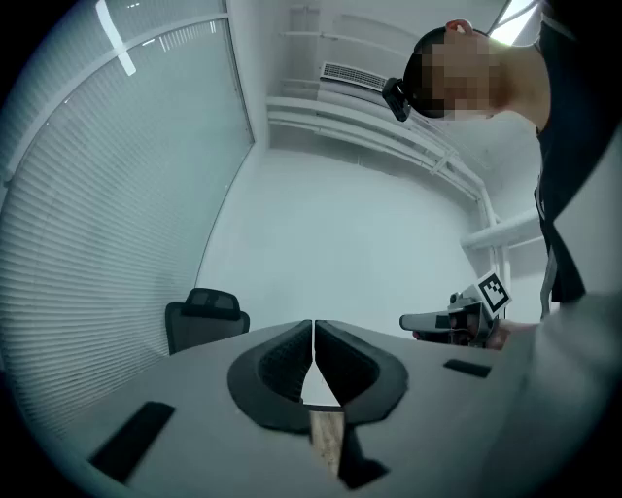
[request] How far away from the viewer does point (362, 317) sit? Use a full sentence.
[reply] The scene depth at point (362, 317) is 1.17 metres.
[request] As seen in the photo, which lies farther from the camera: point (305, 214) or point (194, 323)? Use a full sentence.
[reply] Of point (305, 214) and point (194, 323), the more remote from the camera is point (305, 214).
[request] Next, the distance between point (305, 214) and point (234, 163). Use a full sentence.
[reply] The vector from point (305, 214) to point (234, 163) has a length of 0.77 metres.
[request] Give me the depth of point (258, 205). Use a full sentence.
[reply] Looking through the camera, point (258, 205) is about 1.34 metres away.
